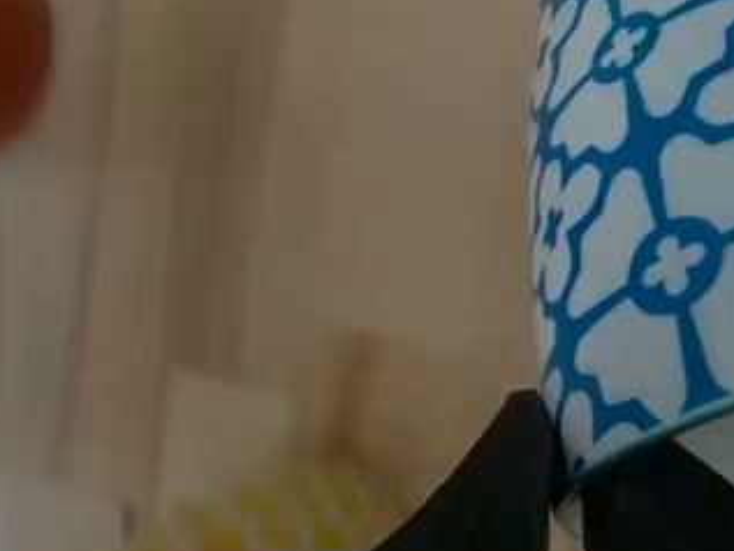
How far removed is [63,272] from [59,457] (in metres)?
0.063

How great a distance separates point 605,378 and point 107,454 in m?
0.216

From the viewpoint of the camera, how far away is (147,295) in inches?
9.69

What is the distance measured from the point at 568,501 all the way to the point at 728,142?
47mm

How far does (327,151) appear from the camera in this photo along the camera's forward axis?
22.2 centimetres

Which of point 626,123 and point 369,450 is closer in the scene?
point 626,123

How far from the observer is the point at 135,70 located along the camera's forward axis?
0.233m

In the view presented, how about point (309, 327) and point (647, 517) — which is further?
point (309, 327)

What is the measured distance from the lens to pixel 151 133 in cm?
23.6

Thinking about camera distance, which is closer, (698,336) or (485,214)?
(698,336)

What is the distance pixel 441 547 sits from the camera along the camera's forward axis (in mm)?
63

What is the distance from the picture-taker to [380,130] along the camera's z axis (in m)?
0.216

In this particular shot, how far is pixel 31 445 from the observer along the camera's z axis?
26.9 centimetres

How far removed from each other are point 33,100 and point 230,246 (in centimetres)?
6.9

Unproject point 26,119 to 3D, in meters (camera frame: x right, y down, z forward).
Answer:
(-0.097, -0.045, 0.242)

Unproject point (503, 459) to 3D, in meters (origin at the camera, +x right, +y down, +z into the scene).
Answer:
(0.015, 0.020, 0.081)

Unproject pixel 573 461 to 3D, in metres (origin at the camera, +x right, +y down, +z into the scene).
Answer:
(0.024, 0.022, 0.086)

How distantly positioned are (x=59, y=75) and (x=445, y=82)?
0.115 metres

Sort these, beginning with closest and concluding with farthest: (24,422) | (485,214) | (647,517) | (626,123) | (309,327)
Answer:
1. (647,517)
2. (626,123)
3. (485,214)
4. (309,327)
5. (24,422)

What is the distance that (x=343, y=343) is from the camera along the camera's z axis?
0.231 metres

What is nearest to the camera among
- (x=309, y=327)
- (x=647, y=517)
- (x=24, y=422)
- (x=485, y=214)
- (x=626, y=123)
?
(x=647, y=517)

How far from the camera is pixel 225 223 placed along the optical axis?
235 mm
